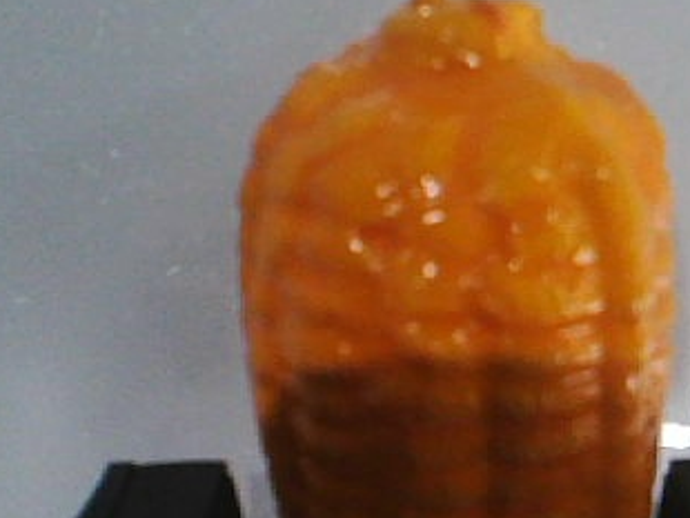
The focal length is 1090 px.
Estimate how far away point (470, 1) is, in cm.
10.2
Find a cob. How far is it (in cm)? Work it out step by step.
Pixel: (457, 192)
Edge pixels: (254, 397), (662, 397)
Apparent size = 662 − 254 = 408 px
Actual size ≈ 3.7 cm
Distance from the camera = focal length × actual size ÷ apparent size = 1090 × 3.7 ÷ 408 = 9.9 cm
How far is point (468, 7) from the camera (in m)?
0.10
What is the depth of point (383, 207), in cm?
9.0
